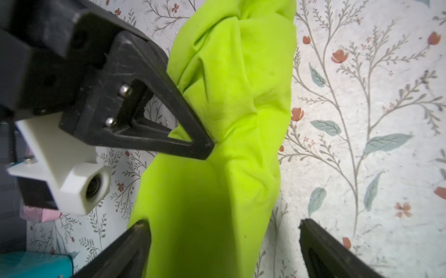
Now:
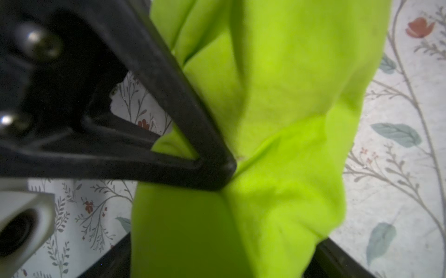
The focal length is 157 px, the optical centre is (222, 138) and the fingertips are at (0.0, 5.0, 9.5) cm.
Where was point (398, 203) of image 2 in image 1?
[327, 173]
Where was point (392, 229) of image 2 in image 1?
[324, 192]
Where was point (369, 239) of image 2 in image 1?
[309, 199]
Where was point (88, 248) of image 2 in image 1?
[120, 218]
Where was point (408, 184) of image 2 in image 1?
[333, 160]
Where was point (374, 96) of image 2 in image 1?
[312, 102]
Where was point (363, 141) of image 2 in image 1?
[305, 132]
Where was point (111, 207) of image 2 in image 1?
[137, 186]
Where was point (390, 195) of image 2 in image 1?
[322, 168]
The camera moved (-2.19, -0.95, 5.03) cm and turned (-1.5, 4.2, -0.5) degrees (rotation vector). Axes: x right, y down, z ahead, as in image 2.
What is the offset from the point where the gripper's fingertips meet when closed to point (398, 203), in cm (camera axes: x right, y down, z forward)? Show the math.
Match in image 1: (327, 173)
Lens distortion: small
Without the rotation = (327, 173) rotated by (1.5, -4.2, 0.5) degrees = (310, 168)
Parallax in x = 310 - 398 = -88 px
Pixels from centre = 310 - 222 = 88 px
Depth = (focal length * move right - pixels from centre * move ahead) / parallax = (157 * (-2.19) - 88 * 5.03) / (-88) = (-343.83 - 442.64) / (-88) = -786.47 / (-88) = 8.9 cm
Right of the camera: about 10.1 cm
Down from the camera: about 3.5 cm
From the fingertips = (right, down, depth) - fingertips = (10.1, 3.5, 8.9) - (0.0, 5.0, 9.5) = (10.1, -1.5, -0.6) cm
If I closed now, would that point be between the fingertips? no
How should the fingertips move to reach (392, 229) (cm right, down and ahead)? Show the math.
Match in image 1: (324, 192)
Lens distortion: small
Without the rotation = (324, 192) rotated by (1.5, -4.2, 0.5) degrees = (307, 186)
Parallax in x = 307 - 392 = -85 px
Pixels from centre = 307 - 222 = 85 px
Depth = (focal length * move right - pixels from centre * move ahead) / parallax = (157 * (-2.19) - 85 * 5.03) / (-85) = (-343.83 - 427.55) / (-85) = -771.38 / (-85) = 9.1 cm
Right of the camera: about 9.9 cm
Down from the camera: about 5.0 cm
From the fingertips = (right, down, depth) - fingertips = (9.9, 5.0, 9.1) - (0.0, 5.0, 9.5) = (9.9, 0.0, -0.4) cm
If I closed now, would that point be between the fingertips? no
